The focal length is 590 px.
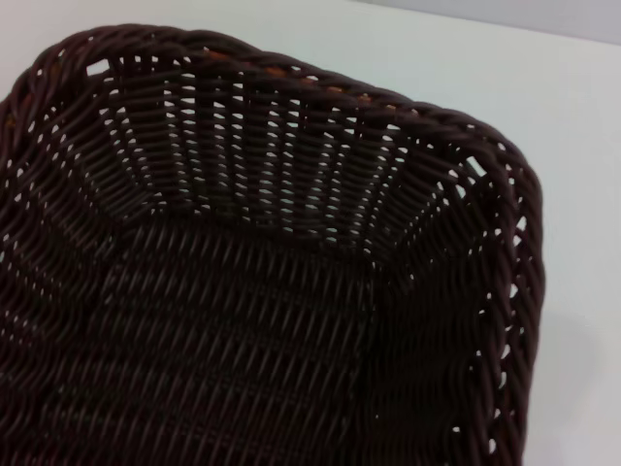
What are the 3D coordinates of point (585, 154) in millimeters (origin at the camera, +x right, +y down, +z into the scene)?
(184, -55, 406)

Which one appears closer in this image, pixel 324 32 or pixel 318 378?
pixel 318 378

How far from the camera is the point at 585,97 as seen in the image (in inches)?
17.05

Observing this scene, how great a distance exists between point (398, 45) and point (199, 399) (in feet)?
0.970

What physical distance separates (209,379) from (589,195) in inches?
10.58

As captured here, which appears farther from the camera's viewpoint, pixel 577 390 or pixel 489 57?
pixel 489 57

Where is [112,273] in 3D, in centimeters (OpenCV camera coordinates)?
(-11.9, 2.3, 34.2)

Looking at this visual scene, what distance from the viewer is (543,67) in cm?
44.6

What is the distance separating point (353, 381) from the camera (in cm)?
32.3

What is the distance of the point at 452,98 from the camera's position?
42.7cm

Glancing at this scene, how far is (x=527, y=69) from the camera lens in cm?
44.5

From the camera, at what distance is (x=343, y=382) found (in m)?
0.322

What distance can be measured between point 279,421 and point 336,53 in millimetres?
269

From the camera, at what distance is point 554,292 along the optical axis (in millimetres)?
356

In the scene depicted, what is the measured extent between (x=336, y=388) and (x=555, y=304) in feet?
0.465

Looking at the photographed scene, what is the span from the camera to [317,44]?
442 millimetres

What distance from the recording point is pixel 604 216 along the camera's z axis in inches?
15.09

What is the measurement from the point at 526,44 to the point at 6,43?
1.249 feet

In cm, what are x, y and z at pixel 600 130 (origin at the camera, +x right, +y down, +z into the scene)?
(19.9, -7.3, 41.8)

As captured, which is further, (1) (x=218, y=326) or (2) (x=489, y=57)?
(2) (x=489, y=57)

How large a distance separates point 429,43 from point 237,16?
0.484 ft
